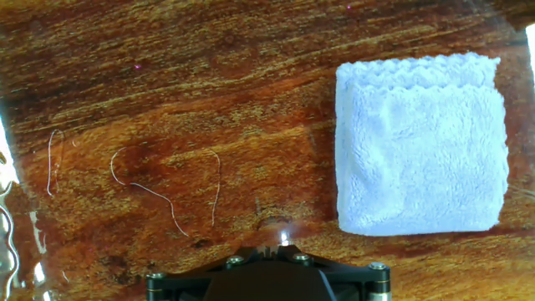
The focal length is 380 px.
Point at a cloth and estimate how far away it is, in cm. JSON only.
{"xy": [422, 167], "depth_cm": 33.6}
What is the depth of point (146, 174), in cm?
37.9
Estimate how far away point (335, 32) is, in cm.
35.9
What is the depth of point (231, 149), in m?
0.374
